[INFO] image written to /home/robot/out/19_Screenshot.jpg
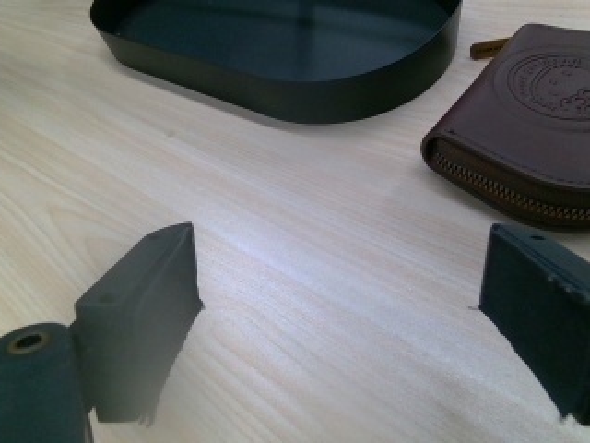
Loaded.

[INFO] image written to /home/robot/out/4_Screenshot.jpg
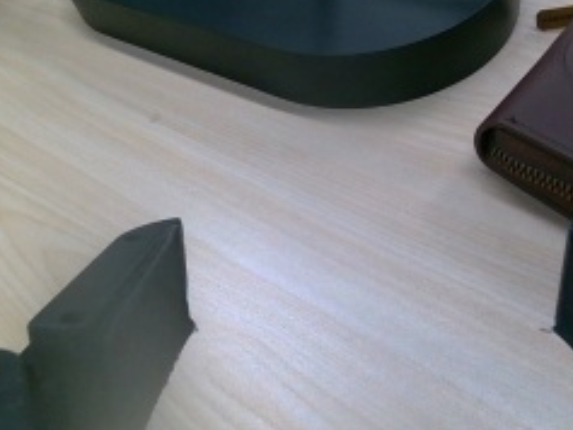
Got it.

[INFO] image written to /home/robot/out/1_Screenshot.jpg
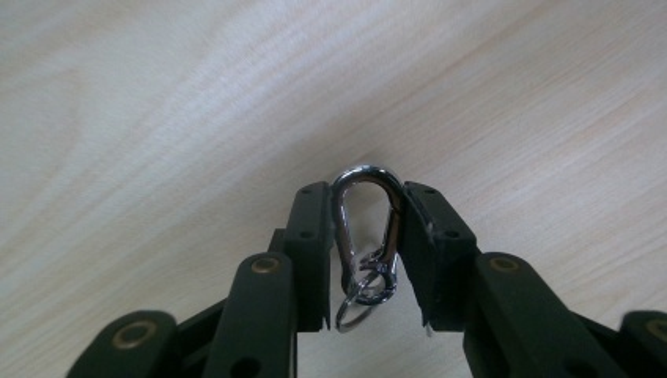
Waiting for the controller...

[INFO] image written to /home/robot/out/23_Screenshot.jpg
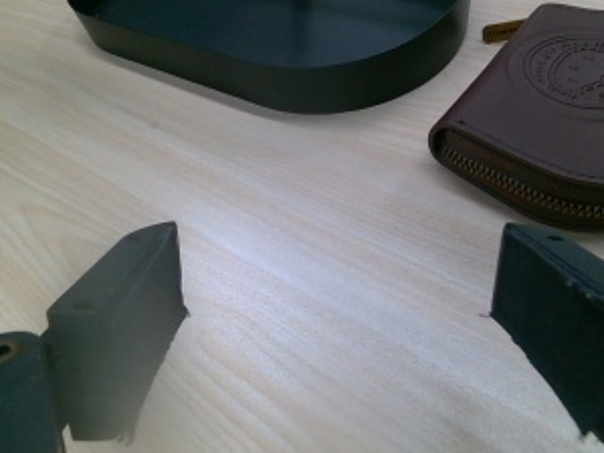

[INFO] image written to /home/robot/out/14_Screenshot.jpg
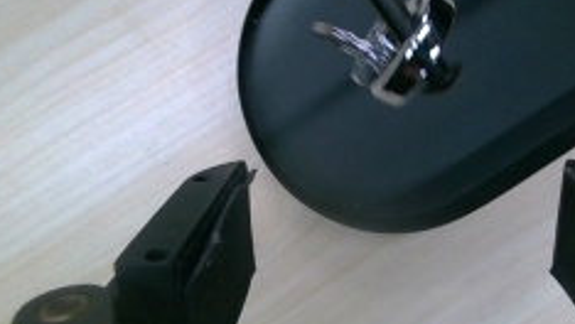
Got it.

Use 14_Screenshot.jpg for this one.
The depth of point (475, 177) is 27.7 centimetres.
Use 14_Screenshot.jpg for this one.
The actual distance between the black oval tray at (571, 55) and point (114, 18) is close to 23.4 centimetres.
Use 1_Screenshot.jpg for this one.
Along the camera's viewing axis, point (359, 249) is 11.4 centimetres out.
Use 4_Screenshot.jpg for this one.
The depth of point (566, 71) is 18.2 centimetres.
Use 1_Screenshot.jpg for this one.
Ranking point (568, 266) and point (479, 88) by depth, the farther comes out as point (568, 266).
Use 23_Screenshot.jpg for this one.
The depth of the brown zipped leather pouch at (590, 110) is 16.3 centimetres.
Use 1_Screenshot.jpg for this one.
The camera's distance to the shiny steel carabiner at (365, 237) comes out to 11.6 centimetres.
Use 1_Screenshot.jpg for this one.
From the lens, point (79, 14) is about 10.2 centimetres away.
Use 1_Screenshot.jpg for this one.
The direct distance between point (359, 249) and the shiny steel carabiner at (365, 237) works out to 0.5 centimetres.
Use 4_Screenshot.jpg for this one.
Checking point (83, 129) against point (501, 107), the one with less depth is point (501, 107).
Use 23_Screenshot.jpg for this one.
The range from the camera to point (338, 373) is 15.3 centimetres.
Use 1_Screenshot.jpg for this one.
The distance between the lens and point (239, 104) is 11.2 centimetres.
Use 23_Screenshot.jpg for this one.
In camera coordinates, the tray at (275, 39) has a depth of 27.3 centimetres.
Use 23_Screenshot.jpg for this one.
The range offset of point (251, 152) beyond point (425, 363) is 7.3 centimetres.
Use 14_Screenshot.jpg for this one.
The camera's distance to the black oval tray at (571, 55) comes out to 26.8 centimetres.
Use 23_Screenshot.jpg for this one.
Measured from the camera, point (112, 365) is 6.7 centimetres away.
